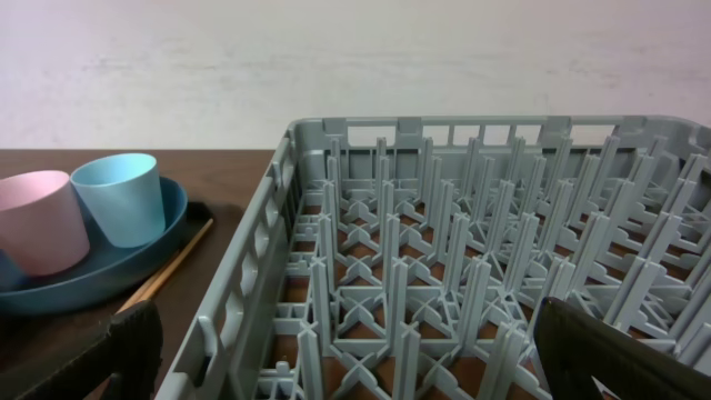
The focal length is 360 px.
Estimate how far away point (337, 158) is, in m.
0.445
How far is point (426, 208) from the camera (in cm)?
43.3
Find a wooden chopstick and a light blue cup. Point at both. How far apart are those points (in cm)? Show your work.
Wooden chopstick: pixel (151, 285), depth ~ 33.2 cm
Light blue cup: pixel (127, 189), depth ~ 33.6 cm
Difference in the image plane ~ 9.2 cm
Depth difference = 33.6 - 33.2 = 0.4 cm
Distance = sqrt(difference in the image plane**2 + depth difference**2) = sqrt(9.2**2 + 0.4**2) = 9.2 cm
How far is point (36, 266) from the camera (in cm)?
33.5
